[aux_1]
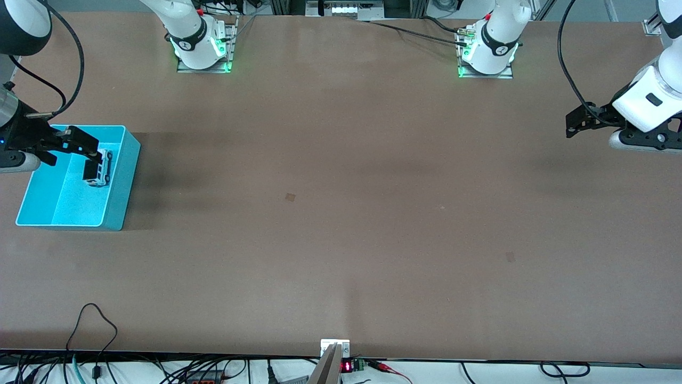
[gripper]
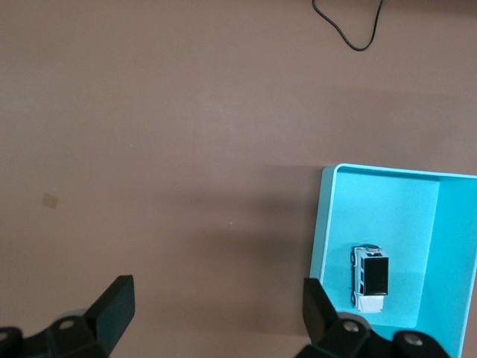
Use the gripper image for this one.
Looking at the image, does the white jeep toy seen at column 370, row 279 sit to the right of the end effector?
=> Yes.
